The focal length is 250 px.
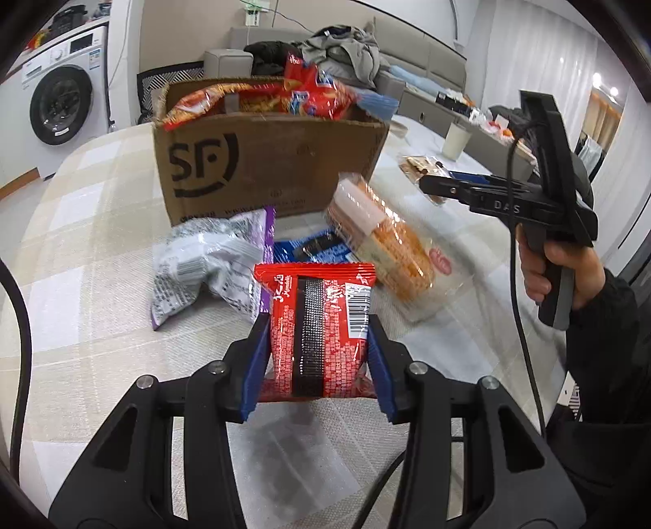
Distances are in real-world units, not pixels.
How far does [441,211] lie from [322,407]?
1.133 ft

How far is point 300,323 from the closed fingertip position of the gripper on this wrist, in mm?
22

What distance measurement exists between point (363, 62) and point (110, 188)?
6.982ft

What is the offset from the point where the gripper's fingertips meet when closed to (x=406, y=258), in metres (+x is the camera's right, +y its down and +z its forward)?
(0.067, -0.036, 0.055)

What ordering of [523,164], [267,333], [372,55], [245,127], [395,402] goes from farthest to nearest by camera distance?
[372,55], [523,164], [245,127], [267,333], [395,402]

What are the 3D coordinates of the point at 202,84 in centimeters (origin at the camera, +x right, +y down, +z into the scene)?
(-15.4, -23.1, 24.3)

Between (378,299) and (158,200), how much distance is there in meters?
0.272

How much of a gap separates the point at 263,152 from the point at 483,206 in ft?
0.673

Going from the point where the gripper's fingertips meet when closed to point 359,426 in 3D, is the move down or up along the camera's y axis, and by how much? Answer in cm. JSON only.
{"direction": "down", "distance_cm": 7.9}

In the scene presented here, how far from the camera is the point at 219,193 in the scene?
20.4cm

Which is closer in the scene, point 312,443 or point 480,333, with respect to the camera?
point 312,443

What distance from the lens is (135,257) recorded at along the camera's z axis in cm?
19.3

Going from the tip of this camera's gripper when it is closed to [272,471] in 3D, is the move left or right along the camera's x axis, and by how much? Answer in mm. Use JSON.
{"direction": "left", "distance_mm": 29}

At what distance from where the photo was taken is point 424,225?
32.9 centimetres

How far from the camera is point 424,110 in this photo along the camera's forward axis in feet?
4.556

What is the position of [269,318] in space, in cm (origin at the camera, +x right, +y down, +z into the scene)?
(-2.4, 2.8, 11.5)

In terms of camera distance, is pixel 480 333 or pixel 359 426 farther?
pixel 480 333

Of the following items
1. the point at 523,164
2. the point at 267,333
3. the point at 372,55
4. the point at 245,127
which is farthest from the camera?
the point at 372,55

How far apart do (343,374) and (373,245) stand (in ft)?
0.370

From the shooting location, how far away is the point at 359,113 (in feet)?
0.833

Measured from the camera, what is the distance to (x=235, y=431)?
125 mm

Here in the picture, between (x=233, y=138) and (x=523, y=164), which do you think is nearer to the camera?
(x=233, y=138)

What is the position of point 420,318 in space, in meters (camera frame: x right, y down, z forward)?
(0.094, 0.055, 0.216)

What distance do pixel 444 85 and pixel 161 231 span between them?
13.374 ft

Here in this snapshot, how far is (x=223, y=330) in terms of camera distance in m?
0.171

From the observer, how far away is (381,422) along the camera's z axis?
5.71 inches

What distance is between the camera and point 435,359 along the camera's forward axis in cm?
19.1
